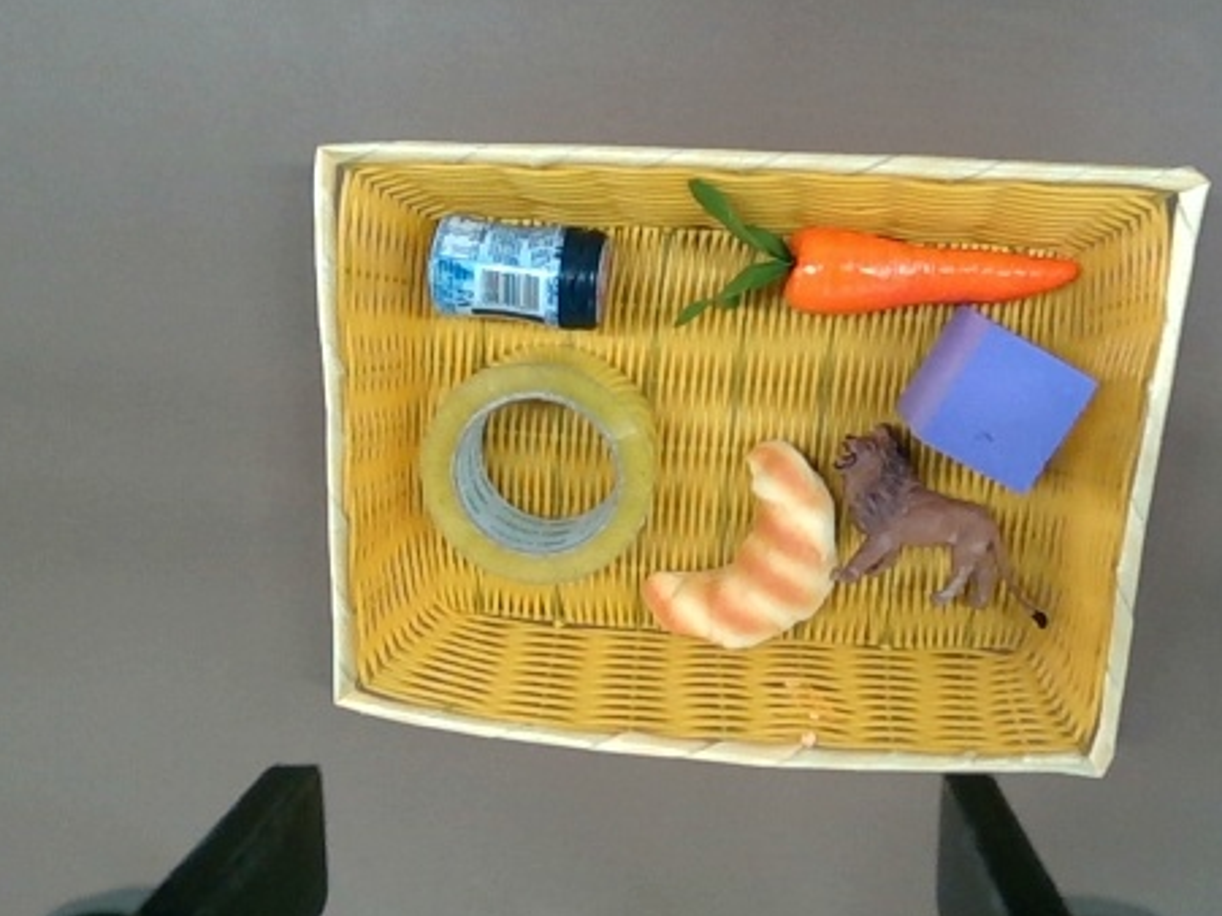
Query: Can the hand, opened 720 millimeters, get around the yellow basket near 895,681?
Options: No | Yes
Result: Yes
